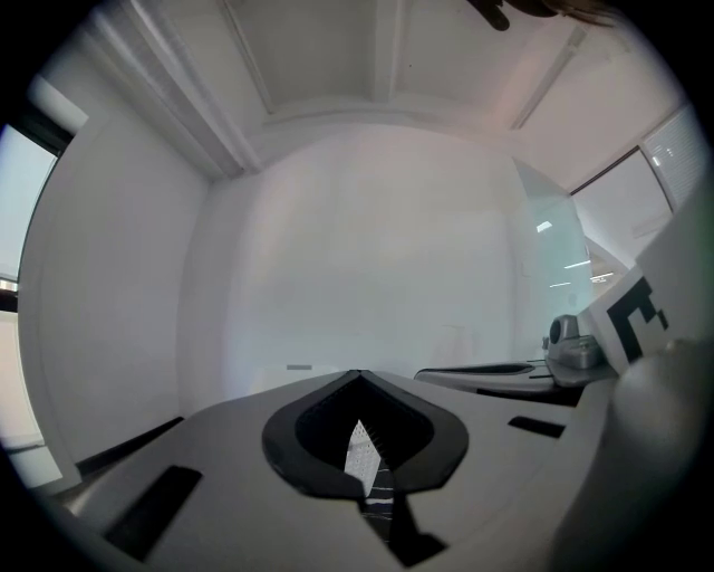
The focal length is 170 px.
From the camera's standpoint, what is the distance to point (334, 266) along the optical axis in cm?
82.3

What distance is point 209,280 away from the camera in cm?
85.1

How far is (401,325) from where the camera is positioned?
2.536 feet

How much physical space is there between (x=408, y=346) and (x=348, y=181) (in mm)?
953

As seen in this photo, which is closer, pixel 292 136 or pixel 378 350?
pixel 378 350

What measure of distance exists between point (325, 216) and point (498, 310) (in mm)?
1071

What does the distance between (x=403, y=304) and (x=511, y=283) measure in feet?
2.216

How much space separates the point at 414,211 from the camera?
2.762 ft

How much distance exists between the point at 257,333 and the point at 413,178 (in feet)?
4.068

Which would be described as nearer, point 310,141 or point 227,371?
point 227,371

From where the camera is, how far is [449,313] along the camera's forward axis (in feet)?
2.521

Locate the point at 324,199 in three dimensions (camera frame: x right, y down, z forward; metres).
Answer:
(-0.182, -0.491, 0.875)

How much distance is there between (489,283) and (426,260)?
1.256ft

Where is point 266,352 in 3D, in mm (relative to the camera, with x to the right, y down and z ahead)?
(-469, 341, 782)

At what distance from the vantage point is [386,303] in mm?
789

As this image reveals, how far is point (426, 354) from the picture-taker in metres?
0.749

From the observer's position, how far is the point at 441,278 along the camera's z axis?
79.2 cm

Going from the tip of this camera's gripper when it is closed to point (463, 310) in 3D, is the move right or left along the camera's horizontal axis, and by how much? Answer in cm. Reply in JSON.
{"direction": "right", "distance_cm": 53.3}

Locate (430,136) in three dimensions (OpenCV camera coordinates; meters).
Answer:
(0.529, -1.083, 0.920)

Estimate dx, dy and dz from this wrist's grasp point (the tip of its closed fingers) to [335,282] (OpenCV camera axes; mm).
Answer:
(-112, -77, 703)

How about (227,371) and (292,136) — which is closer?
(227,371)

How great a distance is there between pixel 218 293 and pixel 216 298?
0.112 feet

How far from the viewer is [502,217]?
817 millimetres

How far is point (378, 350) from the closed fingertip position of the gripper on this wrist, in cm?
70.4

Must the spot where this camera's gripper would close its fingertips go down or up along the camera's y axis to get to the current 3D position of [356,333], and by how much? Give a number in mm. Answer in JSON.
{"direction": "down", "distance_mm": 166}
